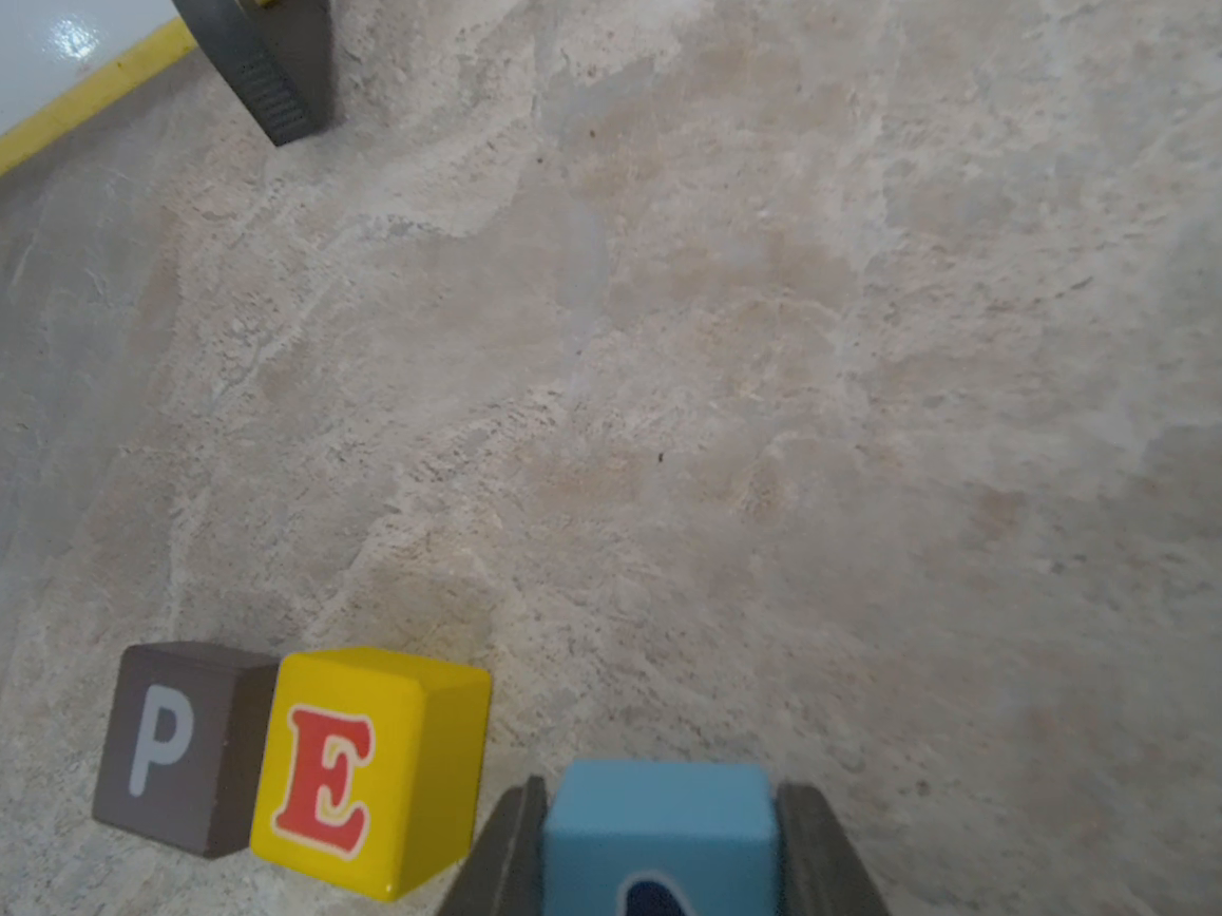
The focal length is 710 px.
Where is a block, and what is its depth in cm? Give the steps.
Position in the image: (379, 721)
Edges: (265, 755), (477, 790)
Apparent size = √((477 − 265)² + (790 − 755)²) = 215 px
True size ≈ 3.5 cm
Depth = focal length × true size / apparent size = 710 × 3.5 / 215 = 11.6 cm
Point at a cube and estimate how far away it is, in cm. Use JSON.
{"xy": [189, 721], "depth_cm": 13.0}
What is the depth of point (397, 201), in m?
0.16
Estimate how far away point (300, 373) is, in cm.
15.9
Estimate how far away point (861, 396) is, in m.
0.12
